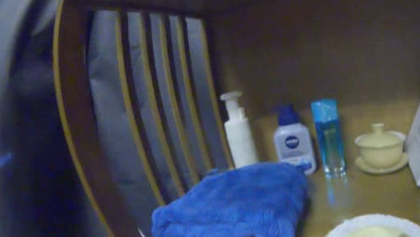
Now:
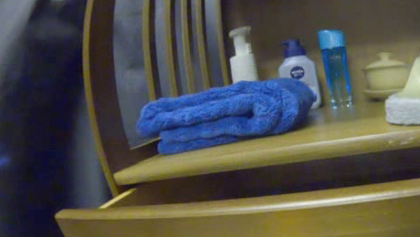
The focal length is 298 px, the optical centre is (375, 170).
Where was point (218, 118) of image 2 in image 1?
out of view
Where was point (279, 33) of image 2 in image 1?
[271, 87]
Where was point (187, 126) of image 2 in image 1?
out of view
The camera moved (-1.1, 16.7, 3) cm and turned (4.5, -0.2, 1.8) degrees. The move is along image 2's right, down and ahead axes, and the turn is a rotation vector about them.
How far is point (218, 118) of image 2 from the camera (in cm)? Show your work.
Match in image 1: out of view, so can't triangulate
Depth by eye ≈ 24.8 cm
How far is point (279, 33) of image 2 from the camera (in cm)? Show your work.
Match in image 1: (271, 87)
Lens distortion: too large to triangulate
Depth by eye ≈ 48.2 cm
